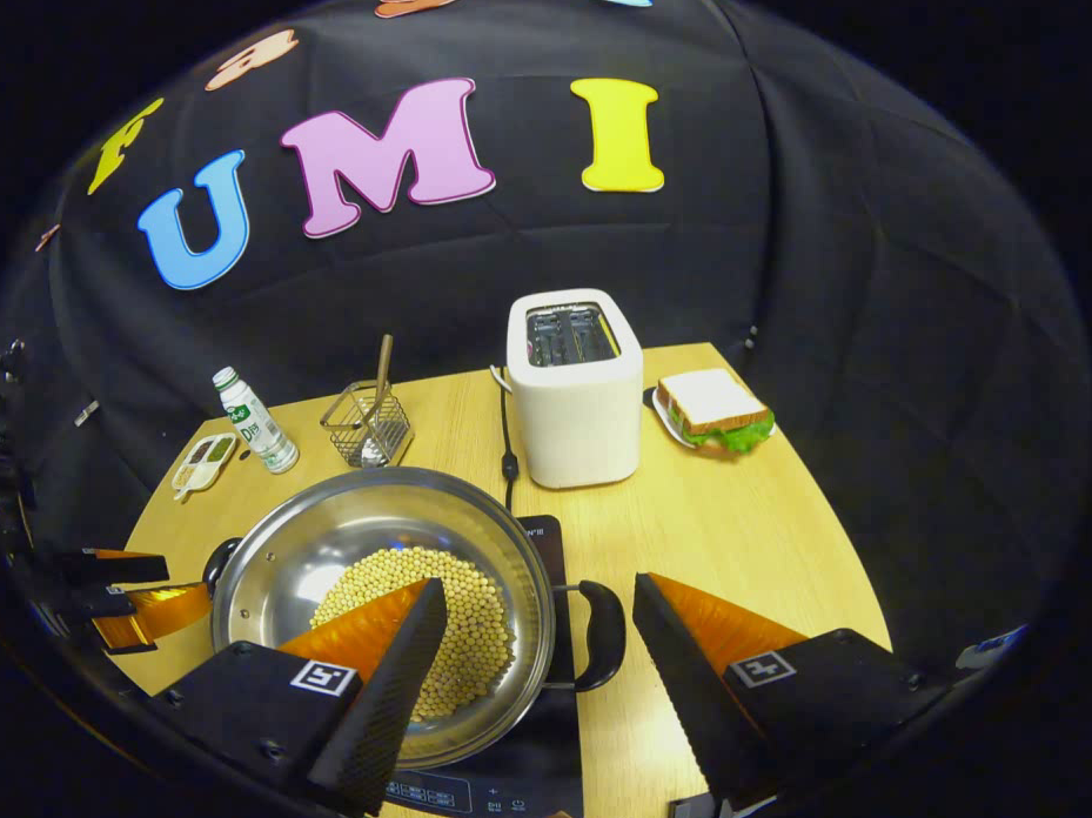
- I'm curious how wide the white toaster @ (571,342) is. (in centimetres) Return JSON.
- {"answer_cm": 11.1}
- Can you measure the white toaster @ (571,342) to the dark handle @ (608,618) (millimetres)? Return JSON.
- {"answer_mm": 280}
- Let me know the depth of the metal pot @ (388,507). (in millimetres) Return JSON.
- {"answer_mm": 306}
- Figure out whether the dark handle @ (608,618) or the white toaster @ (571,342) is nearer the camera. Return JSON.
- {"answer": "dark handle"}
